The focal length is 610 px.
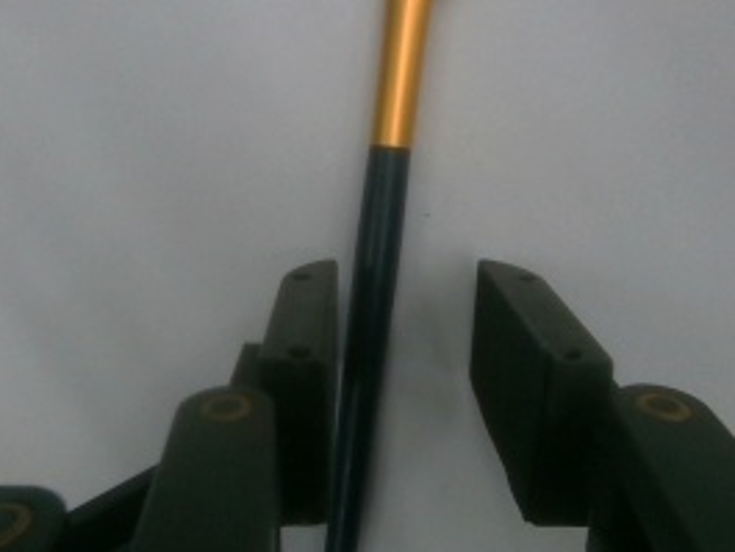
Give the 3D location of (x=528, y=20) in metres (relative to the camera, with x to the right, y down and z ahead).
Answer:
(0.029, -0.045, 0.107)

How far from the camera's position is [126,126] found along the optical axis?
111mm

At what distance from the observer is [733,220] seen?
10.9 cm

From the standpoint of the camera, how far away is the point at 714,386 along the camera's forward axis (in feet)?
0.369

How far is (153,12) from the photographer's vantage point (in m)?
0.109

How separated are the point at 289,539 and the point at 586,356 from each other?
74mm

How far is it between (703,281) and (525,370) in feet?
0.183

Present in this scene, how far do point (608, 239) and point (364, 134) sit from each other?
0.159 ft

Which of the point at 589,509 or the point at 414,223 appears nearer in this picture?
the point at 589,509

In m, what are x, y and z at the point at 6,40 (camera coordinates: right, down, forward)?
(-0.068, -0.044, 0.110)

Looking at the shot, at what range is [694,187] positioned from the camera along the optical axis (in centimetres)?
10.9

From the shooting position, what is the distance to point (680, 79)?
10.7 cm

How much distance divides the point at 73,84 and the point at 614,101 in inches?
3.91

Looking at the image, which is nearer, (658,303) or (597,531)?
(597,531)

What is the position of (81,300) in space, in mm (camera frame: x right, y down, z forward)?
(-55, 5, 115)

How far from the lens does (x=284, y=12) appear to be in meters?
0.108

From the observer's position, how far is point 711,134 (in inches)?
4.25

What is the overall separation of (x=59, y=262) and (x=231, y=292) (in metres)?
0.034

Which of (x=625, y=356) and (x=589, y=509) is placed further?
(x=625, y=356)

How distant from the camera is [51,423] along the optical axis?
0.118 metres
